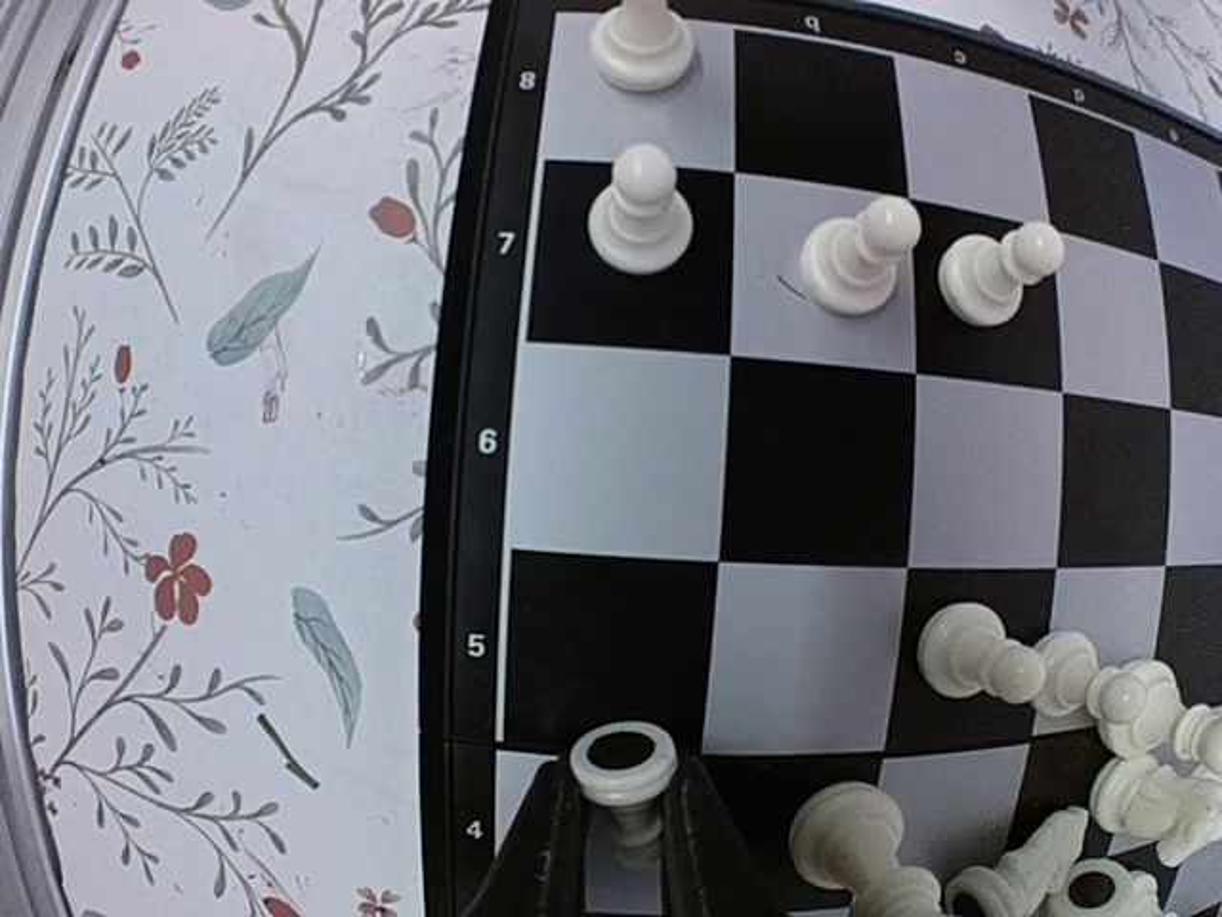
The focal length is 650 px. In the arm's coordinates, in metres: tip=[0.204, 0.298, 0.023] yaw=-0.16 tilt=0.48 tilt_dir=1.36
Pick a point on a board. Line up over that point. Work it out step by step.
Board: at (715, 491)
Going straight down, the gripper lands at: (622, 781)
Offset right in the image ≈ 0.016 m
Offset up in the image ≈ 0.047 m
Image right, in the arm's axes = (cos(yaw), sin(yaw)) = (cos(-0.16), sin(-0.16)) = (0.987, -0.159)
Image up, in the arm's axes = (-sin(yaw), cos(yaw)) = (0.159, 0.987)
Move = offset right · image right + offset up · image up = 0.016 · (0.987, -0.159) + 0.047 · (0.159, 0.987) = (0.023, 0.044) m
New position = tip + move = (0.204, 0.298) + (0.023, 0.044) = (0.227, 0.342) m
Distance to move = √(0.023² + 0.044²) = 0.050 m
Already lined up (within 0.02 m)? 0.050 ≥ 0.02, so no
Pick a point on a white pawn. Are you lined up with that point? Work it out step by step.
White pawn: at (638, 224)
Going straight down, the gripper lands at: (622, 781)
Offset right in the image ≈ 0.005 m
Offset up in the image ≈ 0.085 m
Image right, in the arm's axes = (cos(yaw), sin(yaw)) = (cos(-0.16), sin(-0.16)) = (0.987, -0.159)
Image up, in the arm's axes = (-sin(yaw), cos(yaw)) = (0.159, 0.987)
Move = offset right · image right + offset up · image up = 0.005 · (0.987, -0.159) + 0.085 · (0.159, 0.987) = (0.018, 0.083) m
New position = tip + move = (0.204, 0.298) + (0.018, 0.083) = (0.222, 0.381) m
Distance to move = √(0.018² + 0.083²) = 0.085 m
Lined up (within 0.02 m)? 0.085 ≥ 0.02, so no
